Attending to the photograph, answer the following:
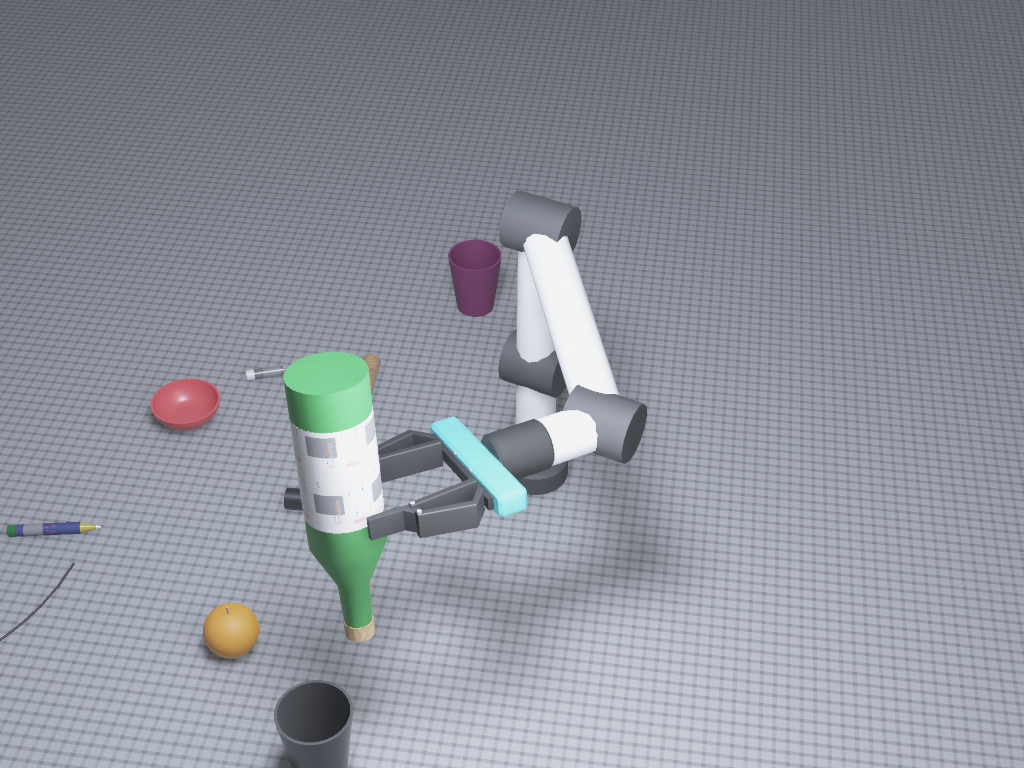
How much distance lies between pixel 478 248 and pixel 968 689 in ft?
2.967

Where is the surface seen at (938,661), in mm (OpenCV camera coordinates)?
(476, 310, 1639)

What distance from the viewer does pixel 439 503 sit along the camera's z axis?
138.3 centimetres

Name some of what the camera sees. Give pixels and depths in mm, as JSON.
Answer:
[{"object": "cup", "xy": [315, 722], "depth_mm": 1525}]

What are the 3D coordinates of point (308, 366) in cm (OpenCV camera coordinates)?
(-18.4, -1.6, 132.6)

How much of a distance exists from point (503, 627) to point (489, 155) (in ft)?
3.293

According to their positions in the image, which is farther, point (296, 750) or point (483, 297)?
point (483, 297)

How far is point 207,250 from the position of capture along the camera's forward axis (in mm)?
2224

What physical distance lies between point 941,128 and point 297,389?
1586 mm

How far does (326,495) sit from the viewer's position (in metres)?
1.338

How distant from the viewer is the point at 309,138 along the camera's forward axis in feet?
8.100

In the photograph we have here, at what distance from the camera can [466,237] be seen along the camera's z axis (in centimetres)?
225.3

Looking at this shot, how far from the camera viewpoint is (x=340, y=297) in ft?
7.012

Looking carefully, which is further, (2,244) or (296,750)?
(2,244)

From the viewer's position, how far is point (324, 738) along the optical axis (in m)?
1.539

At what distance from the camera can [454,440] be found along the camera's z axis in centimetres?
146.1

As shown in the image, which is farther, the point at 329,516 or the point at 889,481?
the point at 889,481

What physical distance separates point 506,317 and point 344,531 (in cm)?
79.4
